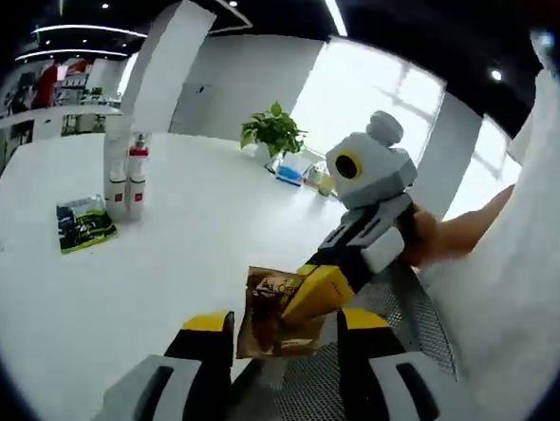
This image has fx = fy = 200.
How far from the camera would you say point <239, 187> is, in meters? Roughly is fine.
0.64

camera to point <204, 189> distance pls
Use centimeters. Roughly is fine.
52

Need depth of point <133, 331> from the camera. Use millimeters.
137

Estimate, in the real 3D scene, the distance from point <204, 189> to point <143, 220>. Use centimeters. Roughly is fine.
24

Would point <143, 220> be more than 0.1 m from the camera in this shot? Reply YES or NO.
YES

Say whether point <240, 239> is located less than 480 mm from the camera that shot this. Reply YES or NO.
YES

